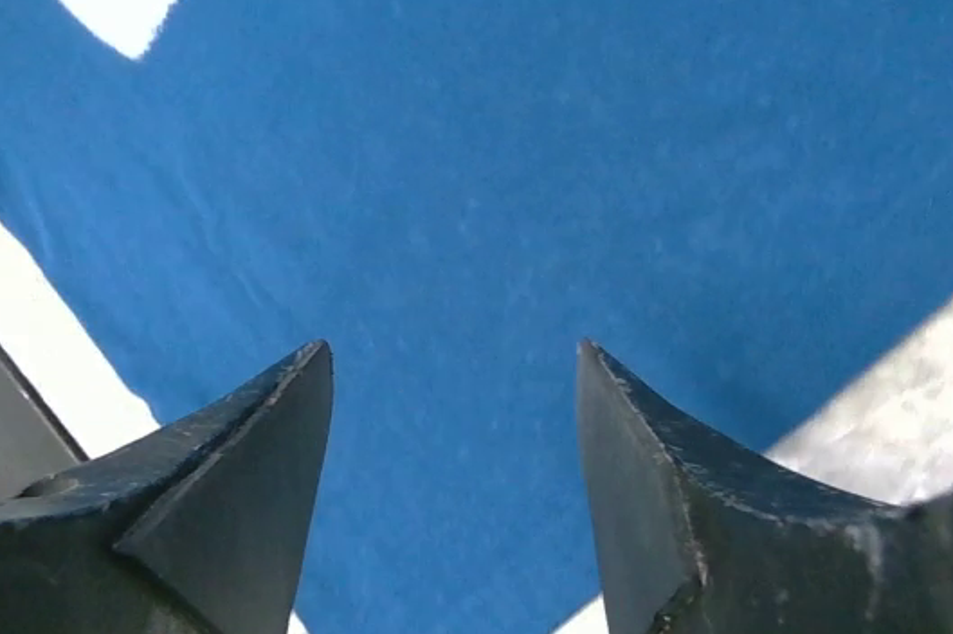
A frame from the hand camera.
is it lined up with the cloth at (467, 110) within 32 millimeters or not yes
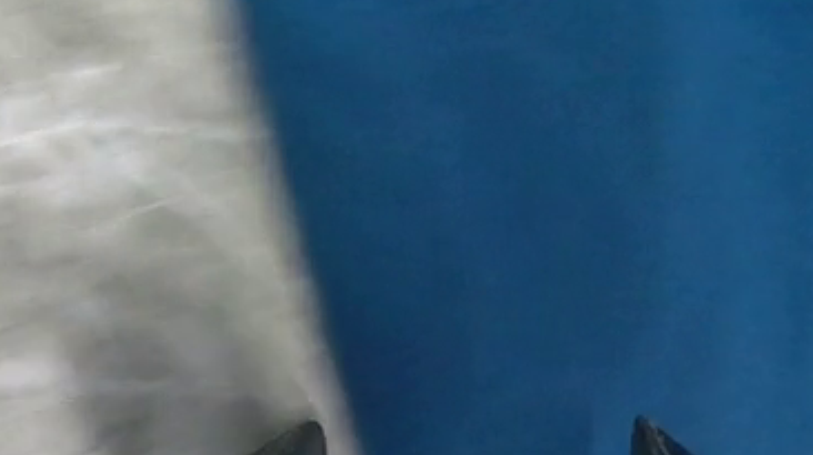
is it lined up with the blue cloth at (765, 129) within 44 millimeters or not no
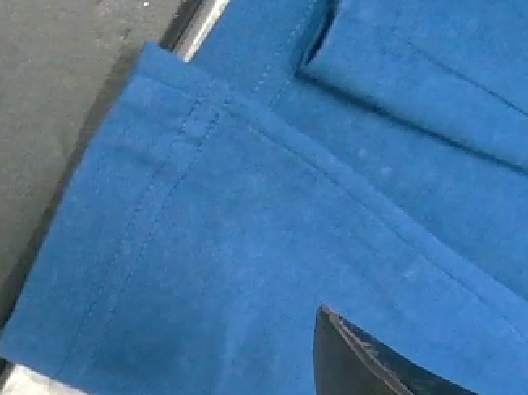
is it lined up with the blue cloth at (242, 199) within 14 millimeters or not no
